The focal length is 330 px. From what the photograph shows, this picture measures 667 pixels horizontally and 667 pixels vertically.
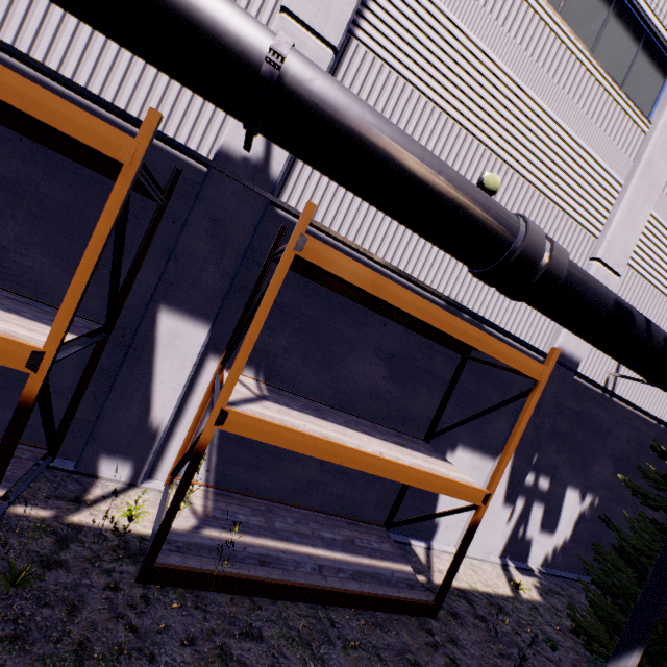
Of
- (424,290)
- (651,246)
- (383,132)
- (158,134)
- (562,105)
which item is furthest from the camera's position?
(651,246)

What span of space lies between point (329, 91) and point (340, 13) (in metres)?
2.37

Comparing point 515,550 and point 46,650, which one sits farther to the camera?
point 515,550

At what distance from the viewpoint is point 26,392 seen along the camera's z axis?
323cm

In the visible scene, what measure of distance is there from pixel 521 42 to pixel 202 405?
9019mm

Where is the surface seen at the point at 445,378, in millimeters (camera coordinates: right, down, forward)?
(2391, 967, 7117)

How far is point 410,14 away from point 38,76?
5.74 metres

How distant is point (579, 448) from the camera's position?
883cm

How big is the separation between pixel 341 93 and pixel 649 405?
1154 centimetres

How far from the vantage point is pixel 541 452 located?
27.5 ft

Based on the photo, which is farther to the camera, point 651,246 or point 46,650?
point 651,246

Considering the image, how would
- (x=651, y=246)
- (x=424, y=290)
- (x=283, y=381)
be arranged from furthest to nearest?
(x=651, y=246) → (x=424, y=290) → (x=283, y=381)

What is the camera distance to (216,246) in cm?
512

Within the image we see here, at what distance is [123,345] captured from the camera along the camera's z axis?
5133 mm

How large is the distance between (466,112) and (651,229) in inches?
239

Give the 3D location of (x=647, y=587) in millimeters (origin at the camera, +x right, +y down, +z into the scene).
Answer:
(4045, 3267, 4293)

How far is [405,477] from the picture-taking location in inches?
189

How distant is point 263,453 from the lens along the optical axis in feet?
20.0

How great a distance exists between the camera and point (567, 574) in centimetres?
935

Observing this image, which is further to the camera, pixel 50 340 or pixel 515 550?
pixel 515 550

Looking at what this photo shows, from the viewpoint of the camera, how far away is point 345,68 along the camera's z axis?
551cm

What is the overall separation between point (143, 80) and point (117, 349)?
388 cm

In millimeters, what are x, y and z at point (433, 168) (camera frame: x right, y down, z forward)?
(1360, -2258, 4559)
